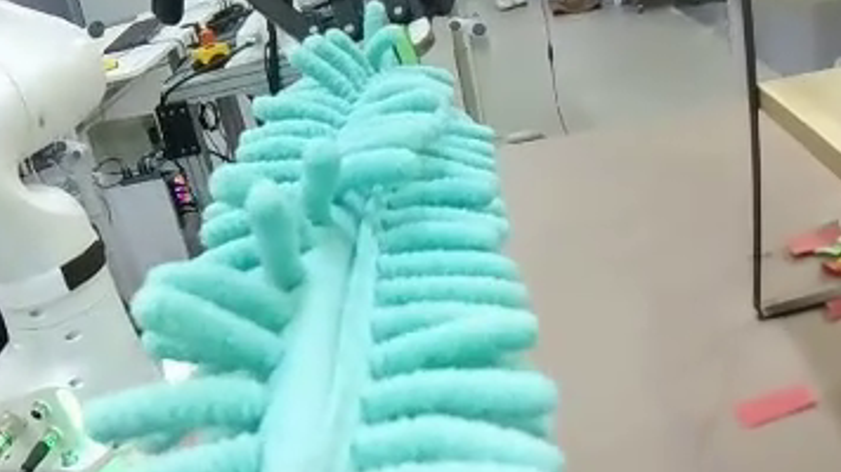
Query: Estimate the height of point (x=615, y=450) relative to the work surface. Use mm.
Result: 0 millimetres
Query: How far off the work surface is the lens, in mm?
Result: 333 millimetres
